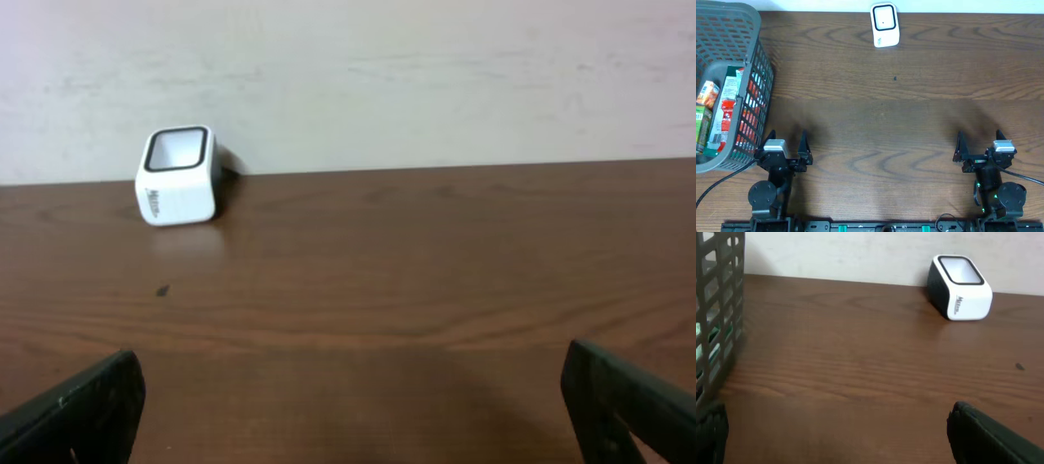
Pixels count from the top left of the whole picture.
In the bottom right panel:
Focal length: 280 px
the scanner at column 959, row 288 how wide
In cm, please. Answer in JSON. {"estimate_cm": 12.3}
